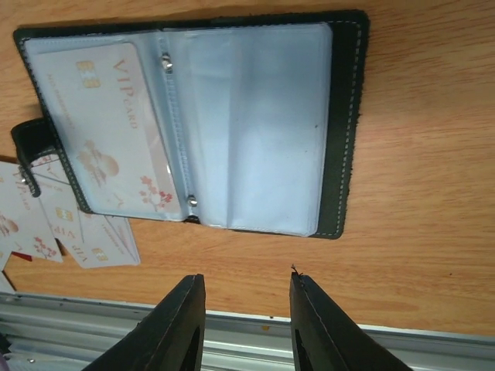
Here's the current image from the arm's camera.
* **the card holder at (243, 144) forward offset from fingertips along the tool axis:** 2 in.
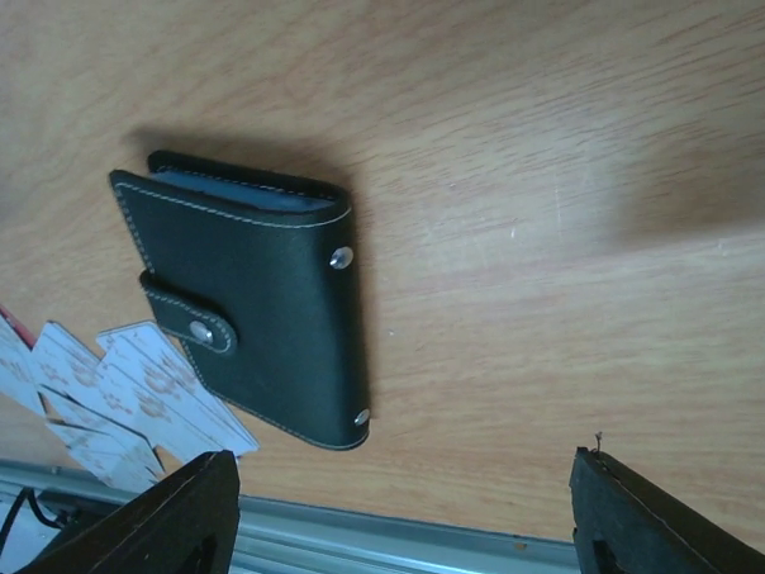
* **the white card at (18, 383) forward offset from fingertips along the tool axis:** 8 in.
